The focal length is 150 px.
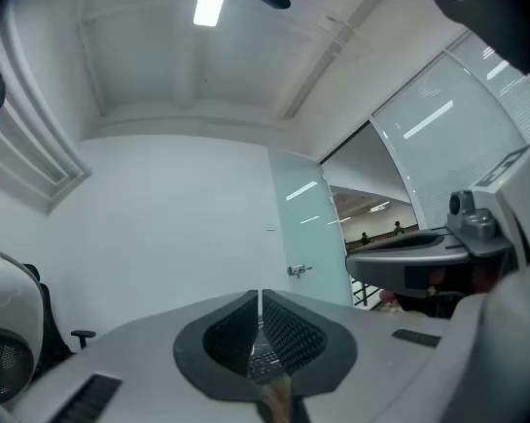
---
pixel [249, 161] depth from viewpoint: 164 cm
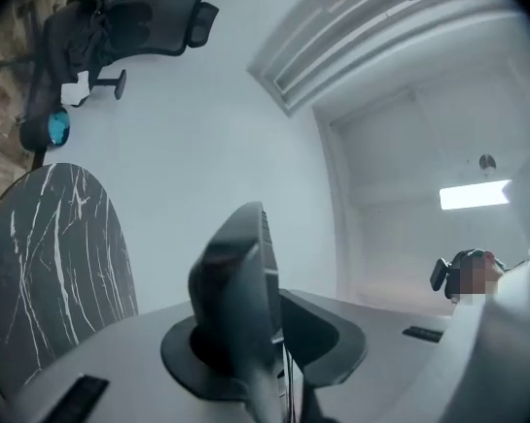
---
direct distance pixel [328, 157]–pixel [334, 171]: 21 cm
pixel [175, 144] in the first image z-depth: 137 cm
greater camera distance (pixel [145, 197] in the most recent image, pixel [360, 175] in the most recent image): pixel [360, 175] in the most recent image
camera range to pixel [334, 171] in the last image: 198 cm
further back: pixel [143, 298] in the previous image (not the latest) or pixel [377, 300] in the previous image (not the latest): pixel [377, 300] in the previous image (not the latest)
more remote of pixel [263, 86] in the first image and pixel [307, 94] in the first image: pixel [307, 94] in the first image
